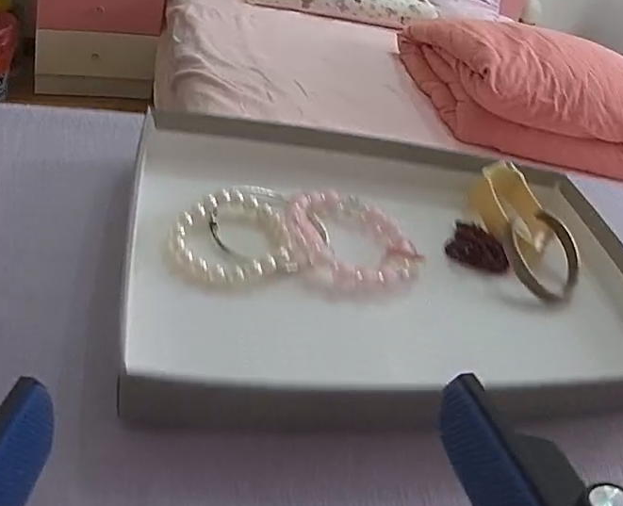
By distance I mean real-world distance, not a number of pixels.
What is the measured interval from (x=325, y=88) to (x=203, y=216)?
1.042m

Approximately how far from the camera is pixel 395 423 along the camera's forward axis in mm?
240

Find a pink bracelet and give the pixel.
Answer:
(360, 244)

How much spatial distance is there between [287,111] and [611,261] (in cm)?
87.3

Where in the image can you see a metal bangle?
[546,268]

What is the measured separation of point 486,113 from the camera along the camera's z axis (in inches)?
48.48

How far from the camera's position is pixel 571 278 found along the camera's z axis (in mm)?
363

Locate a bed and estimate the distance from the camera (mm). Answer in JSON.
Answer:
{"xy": [299, 65], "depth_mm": 1373}

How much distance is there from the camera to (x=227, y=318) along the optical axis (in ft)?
0.893

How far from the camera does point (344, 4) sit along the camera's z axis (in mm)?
1714

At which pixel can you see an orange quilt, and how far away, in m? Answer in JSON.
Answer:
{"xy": [544, 93], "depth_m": 1.185}

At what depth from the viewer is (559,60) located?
123.9 cm

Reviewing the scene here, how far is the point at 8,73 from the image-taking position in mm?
1693

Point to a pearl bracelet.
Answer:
(228, 239)

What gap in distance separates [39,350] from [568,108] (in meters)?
1.261

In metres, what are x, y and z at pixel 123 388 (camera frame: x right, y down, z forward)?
(-0.067, 0.050, 0.197)

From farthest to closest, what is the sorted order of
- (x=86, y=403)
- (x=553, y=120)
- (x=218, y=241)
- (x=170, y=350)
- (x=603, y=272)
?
(x=553, y=120) > (x=603, y=272) > (x=218, y=241) > (x=170, y=350) > (x=86, y=403)

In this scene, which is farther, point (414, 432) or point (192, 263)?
point (192, 263)

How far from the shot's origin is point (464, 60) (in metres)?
1.260

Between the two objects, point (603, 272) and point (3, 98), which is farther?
point (3, 98)

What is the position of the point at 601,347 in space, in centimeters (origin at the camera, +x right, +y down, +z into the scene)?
(18.4, 6.0, 33.0)

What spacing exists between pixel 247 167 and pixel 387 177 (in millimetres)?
100
